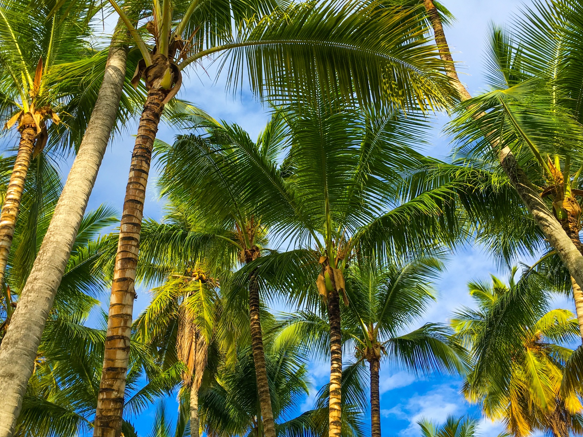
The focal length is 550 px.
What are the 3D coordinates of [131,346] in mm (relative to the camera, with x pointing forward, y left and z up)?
(12585, 3669, -2934)

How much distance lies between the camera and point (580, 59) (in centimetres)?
833

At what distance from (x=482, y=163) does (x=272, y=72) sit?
4.75 m

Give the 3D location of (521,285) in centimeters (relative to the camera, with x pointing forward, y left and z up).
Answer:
(1064, -438, -127)

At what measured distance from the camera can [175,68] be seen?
5630mm

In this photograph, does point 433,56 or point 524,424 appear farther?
point 524,424

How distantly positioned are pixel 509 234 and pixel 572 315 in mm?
11476

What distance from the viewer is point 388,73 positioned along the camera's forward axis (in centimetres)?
594

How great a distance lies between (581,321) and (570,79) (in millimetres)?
3864

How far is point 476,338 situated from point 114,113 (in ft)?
32.0

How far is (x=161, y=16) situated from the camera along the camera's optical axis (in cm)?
602

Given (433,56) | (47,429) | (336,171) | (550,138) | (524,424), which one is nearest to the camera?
(433,56)

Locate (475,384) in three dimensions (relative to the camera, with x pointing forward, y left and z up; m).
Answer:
(11.32, -3.72, -3.36)

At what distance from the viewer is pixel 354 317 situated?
47.1 ft

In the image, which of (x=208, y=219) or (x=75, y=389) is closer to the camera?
(x=208, y=219)

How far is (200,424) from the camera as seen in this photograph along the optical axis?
844 inches

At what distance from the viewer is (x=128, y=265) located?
15.0ft

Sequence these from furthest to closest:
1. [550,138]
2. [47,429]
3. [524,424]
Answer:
[524,424], [47,429], [550,138]

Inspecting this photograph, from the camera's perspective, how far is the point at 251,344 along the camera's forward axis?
52.1 ft

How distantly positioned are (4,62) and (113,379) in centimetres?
640

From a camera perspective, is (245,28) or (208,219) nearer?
(245,28)

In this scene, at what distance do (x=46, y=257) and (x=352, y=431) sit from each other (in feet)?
50.2

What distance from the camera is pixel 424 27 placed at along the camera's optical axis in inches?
225
